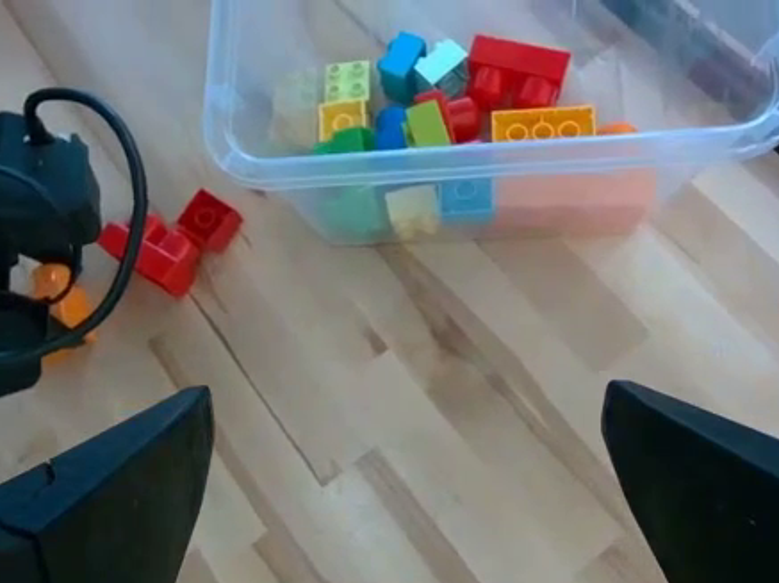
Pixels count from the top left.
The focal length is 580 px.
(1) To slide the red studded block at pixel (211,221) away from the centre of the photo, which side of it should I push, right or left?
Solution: Right.
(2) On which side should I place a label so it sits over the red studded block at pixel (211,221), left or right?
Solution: Left.
